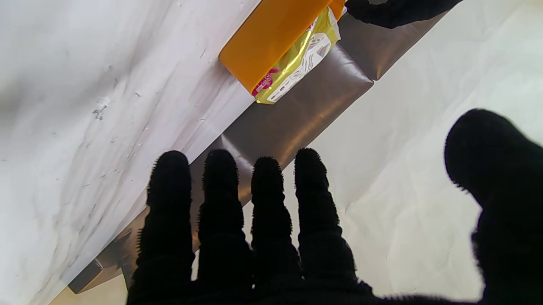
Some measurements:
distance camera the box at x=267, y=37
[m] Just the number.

0.267

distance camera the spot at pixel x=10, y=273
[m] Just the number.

0.291

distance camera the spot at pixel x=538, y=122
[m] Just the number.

0.624

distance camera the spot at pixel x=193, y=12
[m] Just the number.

0.193

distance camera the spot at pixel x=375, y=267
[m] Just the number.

0.581

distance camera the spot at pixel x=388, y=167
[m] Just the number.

0.606

